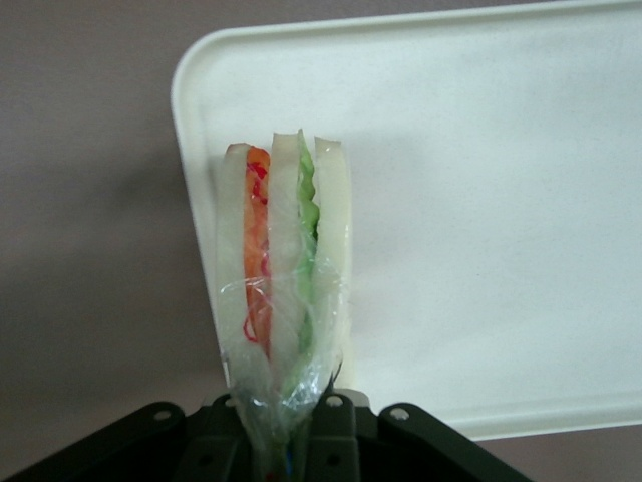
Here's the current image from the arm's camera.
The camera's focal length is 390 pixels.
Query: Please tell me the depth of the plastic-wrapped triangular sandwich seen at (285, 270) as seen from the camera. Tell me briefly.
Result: The plastic-wrapped triangular sandwich seen at (285, 270) appears at a camera distance of 5.0 in.
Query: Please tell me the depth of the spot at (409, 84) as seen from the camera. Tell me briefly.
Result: The spot at (409, 84) appears at a camera distance of 8.0 in.
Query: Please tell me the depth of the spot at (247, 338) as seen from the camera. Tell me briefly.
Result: The spot at (247, 338) appears at a camera distance of 4.6 in.
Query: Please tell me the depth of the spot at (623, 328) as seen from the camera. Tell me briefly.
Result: The spot at (623, 328) appears at a camera distance of 10.3 in.
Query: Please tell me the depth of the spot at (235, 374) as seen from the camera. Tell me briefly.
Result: The spot at (235, 374) appears at a camera distance of 4.5 in.
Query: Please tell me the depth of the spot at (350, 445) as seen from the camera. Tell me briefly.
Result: The spot at (350, 445) appears at a camera distance of 3.6 in.
